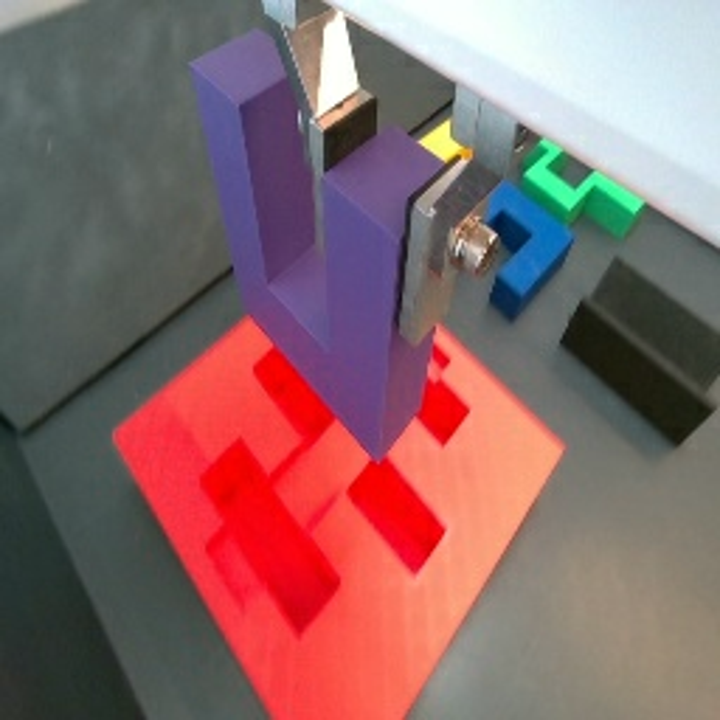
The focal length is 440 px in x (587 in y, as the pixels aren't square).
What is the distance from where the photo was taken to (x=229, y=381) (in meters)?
0.33

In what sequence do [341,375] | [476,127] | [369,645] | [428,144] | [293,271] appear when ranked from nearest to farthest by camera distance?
[476,127], [341,375], [293,271], [369,645], [428,144]

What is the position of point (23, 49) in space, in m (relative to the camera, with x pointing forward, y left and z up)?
(0.347, 0.260, 0.187)

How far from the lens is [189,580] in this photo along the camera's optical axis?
0.32 meters

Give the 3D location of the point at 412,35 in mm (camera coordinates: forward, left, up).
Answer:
(80, -11, 45)

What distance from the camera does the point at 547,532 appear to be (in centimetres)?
34.5

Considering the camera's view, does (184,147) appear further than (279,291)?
Yes

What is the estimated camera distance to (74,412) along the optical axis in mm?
376

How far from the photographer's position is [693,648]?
1.021 ft

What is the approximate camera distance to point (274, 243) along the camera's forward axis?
20.2 centimetres

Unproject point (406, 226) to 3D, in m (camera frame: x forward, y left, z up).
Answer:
(0.126, -0.016, 0.029)

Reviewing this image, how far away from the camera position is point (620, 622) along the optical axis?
0.32 metres

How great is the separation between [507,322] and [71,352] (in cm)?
40.3

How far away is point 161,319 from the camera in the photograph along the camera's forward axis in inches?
16.30

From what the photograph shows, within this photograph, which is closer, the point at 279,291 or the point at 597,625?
the point at 279,291

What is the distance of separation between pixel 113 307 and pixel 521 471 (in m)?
0.35

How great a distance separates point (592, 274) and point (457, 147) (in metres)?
0.18

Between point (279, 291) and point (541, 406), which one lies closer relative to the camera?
point (279, 291)

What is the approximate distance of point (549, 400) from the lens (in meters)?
0.40

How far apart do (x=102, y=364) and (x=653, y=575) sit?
18.55 inches

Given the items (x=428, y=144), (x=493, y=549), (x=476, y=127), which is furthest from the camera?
(x=428, y=144)

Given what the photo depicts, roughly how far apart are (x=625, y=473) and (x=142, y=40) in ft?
1.68

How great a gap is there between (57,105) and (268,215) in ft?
0.95
